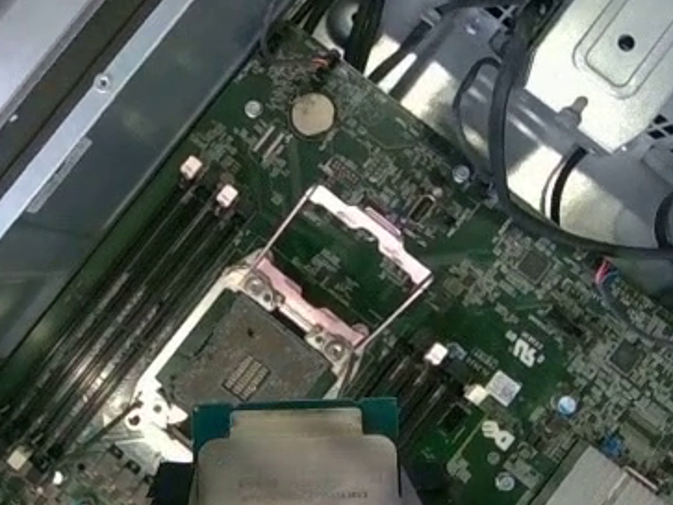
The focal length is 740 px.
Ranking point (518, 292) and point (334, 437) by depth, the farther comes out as point (518, 292).
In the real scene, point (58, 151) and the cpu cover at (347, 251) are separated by 176 millimetres, point to point.
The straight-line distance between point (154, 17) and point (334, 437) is 116 millimetres.
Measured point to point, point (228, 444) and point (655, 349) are 259 millimetres apart.
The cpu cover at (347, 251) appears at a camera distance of 342 millimetres.
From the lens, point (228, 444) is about 156 millimetres away.
